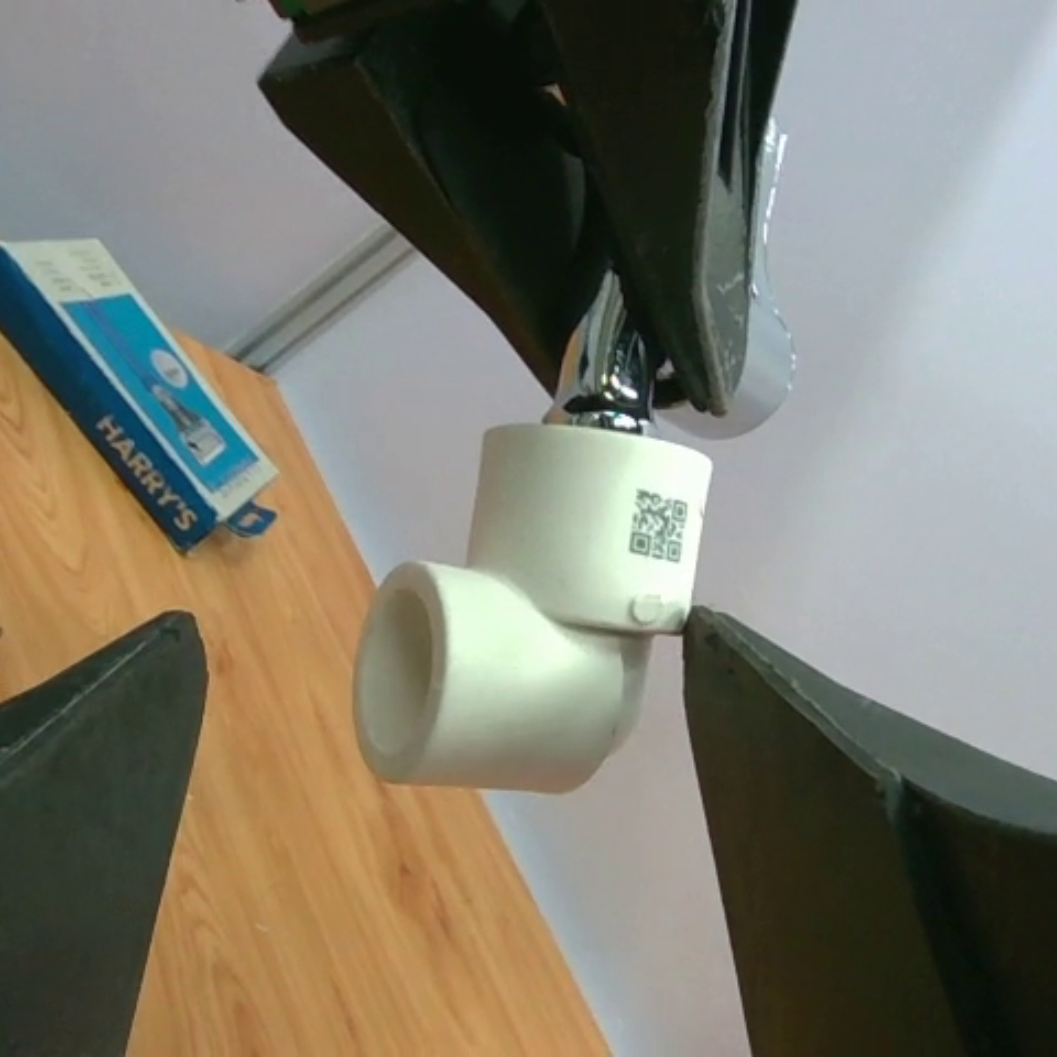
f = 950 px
The blue package at (56,296) — real length, in cm? 20.5 centimeters
Planning a pinch grasp on the white elbow fitting at (505,644): how wide is it, in cm? 4.6 centimeters
How much distance separates the camera from the white elbow fitting at (505,644), in cm? 13.4 centimeters
